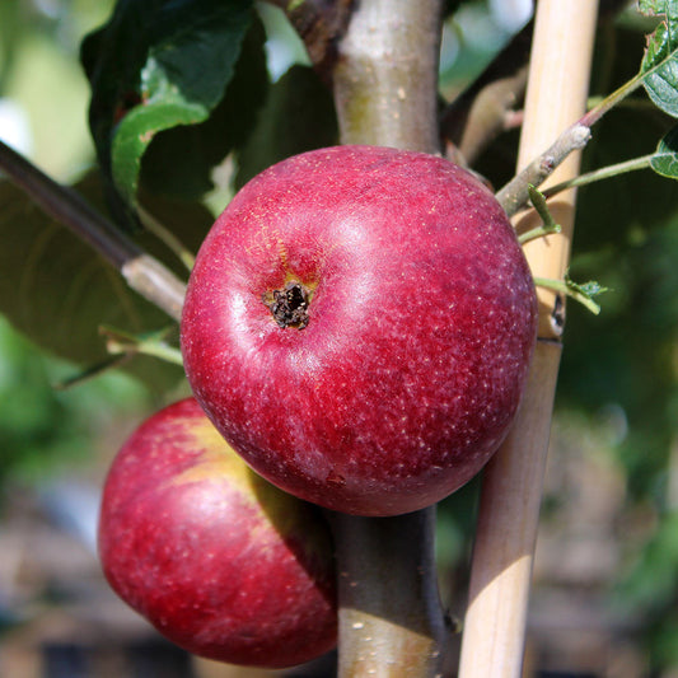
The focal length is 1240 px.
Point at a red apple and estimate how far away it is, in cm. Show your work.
Location: (360, 327)
Endpoints: (352, 146), (370, 513)
Size in pixels = sqrt((370 - 352)^2 + (513 - 146)^2) = 367 px
True size: about 7.3 cm
Depth = focal length * true size / size in pixels = 1240 * 7.3 / 367 = 24.7 cm
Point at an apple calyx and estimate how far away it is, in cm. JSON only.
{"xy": [289, 304], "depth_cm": 25.3}
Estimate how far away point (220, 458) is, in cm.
31.8
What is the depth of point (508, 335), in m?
0.25
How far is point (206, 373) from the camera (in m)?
0.25
